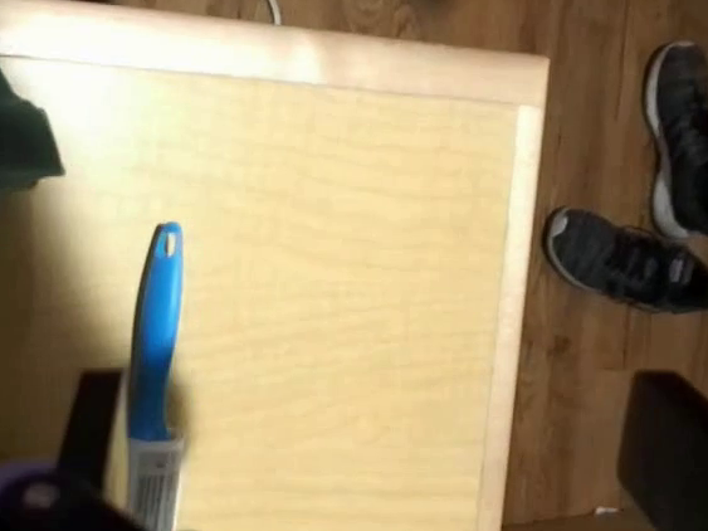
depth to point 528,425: 150.8 centimeters
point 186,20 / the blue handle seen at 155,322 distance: 12.5 centimeters
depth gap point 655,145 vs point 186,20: 117.2 centimeters
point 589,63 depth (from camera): 147.3 centimeters
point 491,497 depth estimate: 48.1 centimeters
